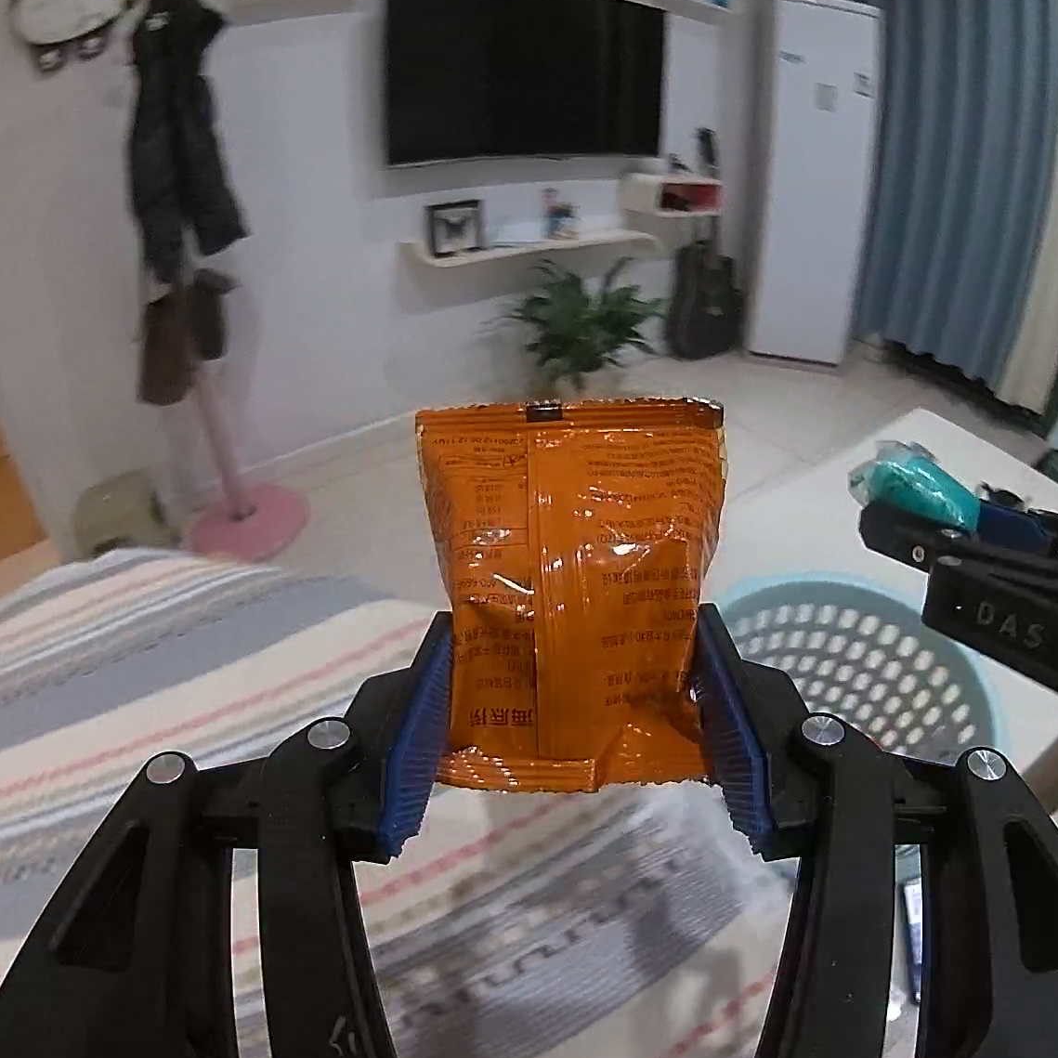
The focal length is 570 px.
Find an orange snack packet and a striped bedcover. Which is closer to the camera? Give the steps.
Orange snack packet: pixel (574, 581), depth ≈ 10.6 cm
Striped bedcover: pixel (114, 704), depth ≈ 22.4 cm
Compare the depths: 10.6 < 22.4
Closer: orange snack packet
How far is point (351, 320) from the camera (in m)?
1.62
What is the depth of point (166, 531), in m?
1.29
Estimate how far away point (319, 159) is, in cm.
131.0
